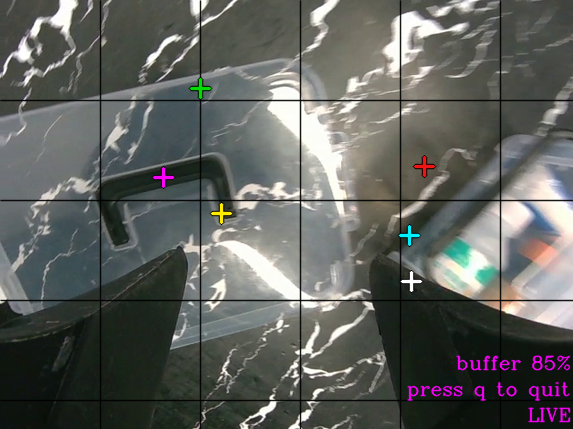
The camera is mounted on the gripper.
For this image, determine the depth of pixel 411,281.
Close to 108 mm.

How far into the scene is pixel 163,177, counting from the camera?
207 mm.

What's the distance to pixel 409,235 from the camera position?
It's about 267 mm away.

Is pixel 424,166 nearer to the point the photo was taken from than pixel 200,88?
no

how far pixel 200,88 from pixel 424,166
That's roughly 164 mm.

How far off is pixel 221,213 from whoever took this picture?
It's 220 mm away.

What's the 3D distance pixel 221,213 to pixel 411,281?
137 mm

